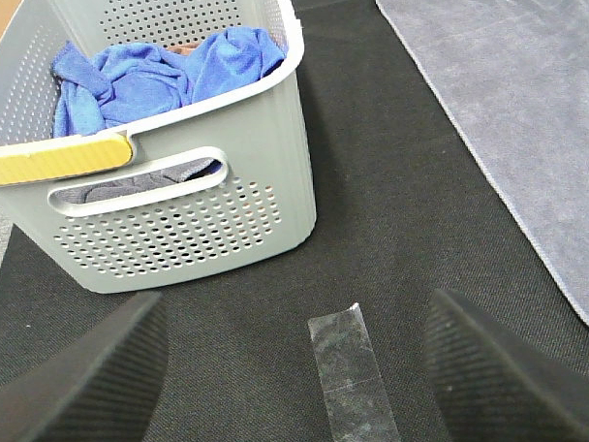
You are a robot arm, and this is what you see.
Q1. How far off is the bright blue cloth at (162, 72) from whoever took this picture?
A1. 53.0 cm

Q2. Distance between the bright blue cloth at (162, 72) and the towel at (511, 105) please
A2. 38.3 cm

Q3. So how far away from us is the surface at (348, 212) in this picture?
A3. 45.7 cm

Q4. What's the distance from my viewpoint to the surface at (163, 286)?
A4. 43.9 cm

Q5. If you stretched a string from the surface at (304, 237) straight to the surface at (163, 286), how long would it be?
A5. 13.6 cm

